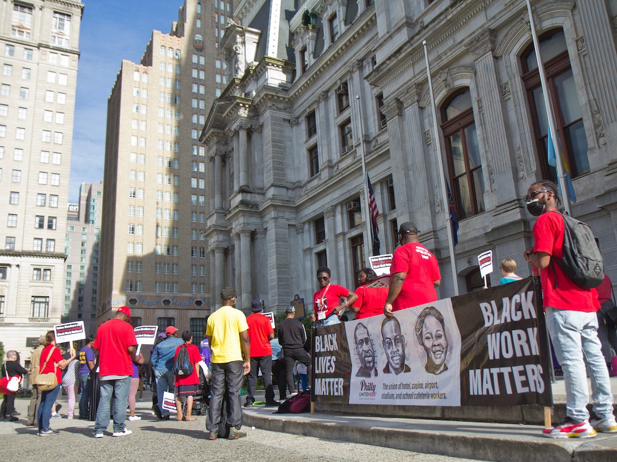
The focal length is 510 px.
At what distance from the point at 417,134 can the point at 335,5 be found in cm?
1759

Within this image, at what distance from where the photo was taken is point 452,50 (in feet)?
61.7

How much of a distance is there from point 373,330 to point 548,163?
10.4m

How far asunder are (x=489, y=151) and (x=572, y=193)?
4.05 m

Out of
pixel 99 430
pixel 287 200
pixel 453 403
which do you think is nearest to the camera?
pixel 453 403

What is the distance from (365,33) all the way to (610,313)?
2427cm

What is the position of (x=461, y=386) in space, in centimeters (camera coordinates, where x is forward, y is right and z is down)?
(555, 167, 170)

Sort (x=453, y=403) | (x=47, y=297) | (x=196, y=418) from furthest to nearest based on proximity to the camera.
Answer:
(x=47, y=297) > (x=196, y=418) > (x=453, y=403)

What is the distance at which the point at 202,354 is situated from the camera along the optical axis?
14.1 metres

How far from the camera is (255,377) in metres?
10.9

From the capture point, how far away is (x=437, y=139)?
1762 centimetres

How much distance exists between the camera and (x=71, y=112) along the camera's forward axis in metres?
74.8

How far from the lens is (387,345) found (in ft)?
22.0

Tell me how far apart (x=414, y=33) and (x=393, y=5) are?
8.68ft

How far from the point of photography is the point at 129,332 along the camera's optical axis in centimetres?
884

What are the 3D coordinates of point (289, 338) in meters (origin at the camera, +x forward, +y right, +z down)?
(10.73, -0.39, 2.27)

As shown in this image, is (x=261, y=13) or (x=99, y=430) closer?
(x=99, y=430)

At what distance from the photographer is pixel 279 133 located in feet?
119

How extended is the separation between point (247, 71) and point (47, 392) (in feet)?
106

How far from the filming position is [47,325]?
64.7 meters

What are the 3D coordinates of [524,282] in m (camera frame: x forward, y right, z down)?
(5.05, 2.14, 0.51)

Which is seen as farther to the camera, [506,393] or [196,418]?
[196,418]

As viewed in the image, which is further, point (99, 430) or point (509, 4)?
point (509, 4)
